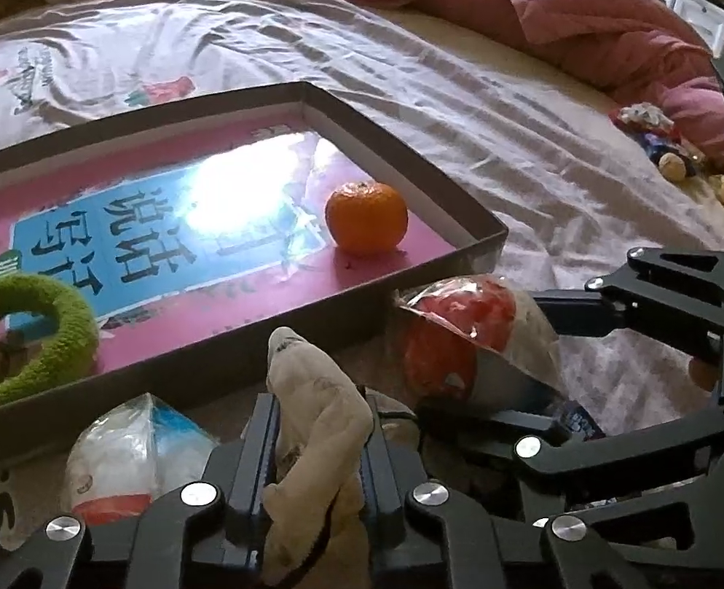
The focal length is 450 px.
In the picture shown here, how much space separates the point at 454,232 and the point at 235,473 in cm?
18.7

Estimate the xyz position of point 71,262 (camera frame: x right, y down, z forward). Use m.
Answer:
(-0.151, -0.017, 0.200)

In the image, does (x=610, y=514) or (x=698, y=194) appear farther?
(x=698, y=194)

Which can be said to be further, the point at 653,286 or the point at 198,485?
the point at 653,286

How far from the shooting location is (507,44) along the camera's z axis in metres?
0.681

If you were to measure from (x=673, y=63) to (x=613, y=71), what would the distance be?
103 mm

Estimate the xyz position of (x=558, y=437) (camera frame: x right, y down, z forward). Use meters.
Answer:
(0.057, 0.041, 0.116)

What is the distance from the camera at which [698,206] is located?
13.97 inches

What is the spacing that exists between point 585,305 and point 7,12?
128.6 centimetres

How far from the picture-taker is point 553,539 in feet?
0.218

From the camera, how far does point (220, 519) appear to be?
2.90 inches

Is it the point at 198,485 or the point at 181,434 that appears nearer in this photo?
the point at 198,485

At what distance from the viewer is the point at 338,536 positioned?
0.283 ft

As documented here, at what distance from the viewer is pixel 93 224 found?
8.78 inches

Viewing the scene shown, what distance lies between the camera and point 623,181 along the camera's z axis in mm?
329

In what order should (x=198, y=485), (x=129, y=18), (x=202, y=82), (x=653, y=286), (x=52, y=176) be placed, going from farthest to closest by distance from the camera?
(x=129, y=18)
(x=202, y=82)
(x=52, y=176)
(x=653, y=286)
(x=198, y=485)

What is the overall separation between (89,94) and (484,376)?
429 mm

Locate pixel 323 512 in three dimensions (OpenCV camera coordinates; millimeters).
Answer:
(-7, 44, 83)

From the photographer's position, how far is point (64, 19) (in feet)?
1.742

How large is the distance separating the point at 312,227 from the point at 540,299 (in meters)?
0.127

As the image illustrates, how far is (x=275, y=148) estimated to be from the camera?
0.299 metres

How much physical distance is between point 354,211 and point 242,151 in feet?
0.426

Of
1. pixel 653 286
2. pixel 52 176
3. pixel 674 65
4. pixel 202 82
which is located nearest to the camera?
pixel 653 286
